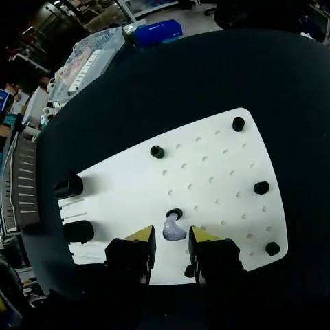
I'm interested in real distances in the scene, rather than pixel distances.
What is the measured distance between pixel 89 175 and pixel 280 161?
0.725 ft

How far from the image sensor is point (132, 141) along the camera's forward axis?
167 millimetres

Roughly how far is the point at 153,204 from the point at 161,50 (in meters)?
0.231

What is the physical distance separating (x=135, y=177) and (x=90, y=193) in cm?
7.3

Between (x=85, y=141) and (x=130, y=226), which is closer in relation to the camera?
(x=130, y=226)

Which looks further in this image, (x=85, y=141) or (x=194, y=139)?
(x=85, y=141)

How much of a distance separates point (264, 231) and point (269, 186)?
43 mm

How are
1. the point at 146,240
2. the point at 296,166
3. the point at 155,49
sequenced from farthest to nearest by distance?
the point at 155,49 → the point at 296,166 → the point at 146,240

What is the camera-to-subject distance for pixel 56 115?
26.4 centimetres

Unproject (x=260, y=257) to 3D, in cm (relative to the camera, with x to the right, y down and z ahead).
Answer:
(8.9, 8.6, 9.3)

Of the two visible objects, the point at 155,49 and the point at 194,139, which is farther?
the point at 155,49

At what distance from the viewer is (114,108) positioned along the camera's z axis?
7.40 inches

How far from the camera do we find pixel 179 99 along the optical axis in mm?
155

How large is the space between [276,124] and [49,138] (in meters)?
0.412

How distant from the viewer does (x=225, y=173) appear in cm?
11.9

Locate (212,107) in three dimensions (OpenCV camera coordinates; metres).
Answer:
(0.050, -0.062, 0.141)

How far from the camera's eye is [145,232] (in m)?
0.087

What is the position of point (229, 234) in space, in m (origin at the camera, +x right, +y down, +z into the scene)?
(0.057, 0.062, 0.109)

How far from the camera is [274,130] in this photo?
115 mm

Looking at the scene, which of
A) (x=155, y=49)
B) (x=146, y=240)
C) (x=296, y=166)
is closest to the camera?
(x=146, y=240)

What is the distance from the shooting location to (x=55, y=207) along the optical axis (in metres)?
0.210

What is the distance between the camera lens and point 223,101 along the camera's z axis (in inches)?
5.43

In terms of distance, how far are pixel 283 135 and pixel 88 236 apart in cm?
24.5
